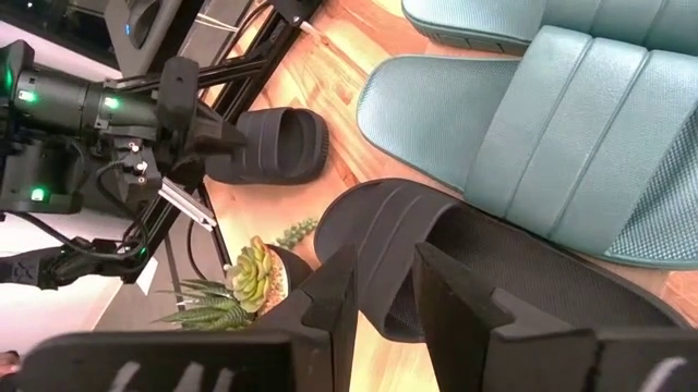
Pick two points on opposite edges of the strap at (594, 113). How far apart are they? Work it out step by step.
Real span ~ 9.7 cm
Opposite edges: (536, 232), (628, 45)
Span in the image = sqrt((628 - 536)**2 + (232 - 45)**2) = 208 px
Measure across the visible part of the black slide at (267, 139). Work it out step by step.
Real span ~ 9.2 cm
Opposite edges: (267, 109), (267, 183)
Span in the image = 183 - 109 = 74 px
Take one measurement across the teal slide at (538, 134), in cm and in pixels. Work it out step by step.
Real span ~ 10.1 cm
Opposite edges: (519, 226), (561, 29)
Span in the image = sqrt((561 - 519)**2 + (226 - 29)**2) = 201 px
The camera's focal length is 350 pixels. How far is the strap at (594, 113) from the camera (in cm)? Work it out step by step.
Distance from the camera = focal length * real span / span in the image = 350 * 9.7 / 208 = 16.3 cm
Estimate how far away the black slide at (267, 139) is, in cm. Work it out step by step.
Distance from the camera = focal length * real span / span in the image = 350 * 9.2 / 74 = 43.5 cm
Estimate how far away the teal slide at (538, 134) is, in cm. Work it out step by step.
Distance from the camera = focal length * real span / span in the image = 350 * 10.1 / 201 = 17.6 cm
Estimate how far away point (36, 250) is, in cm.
56.9
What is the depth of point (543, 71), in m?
0.170
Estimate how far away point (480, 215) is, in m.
0.212
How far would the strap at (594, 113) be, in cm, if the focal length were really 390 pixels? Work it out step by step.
Distance from the camera = focal length * real span / span in the image = 390 * 9.7 / 208 = 18.2 cm
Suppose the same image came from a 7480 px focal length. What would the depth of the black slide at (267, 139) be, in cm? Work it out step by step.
Distance from the camera = focal length * real span / span in the image = 7480 * 9.2 / 74 = 929.9 cm
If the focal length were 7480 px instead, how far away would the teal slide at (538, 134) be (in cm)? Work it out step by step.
Distance from the camera = focal length * real span / span in the image = 7480 * 10.1 / 201 = 375.9 cm
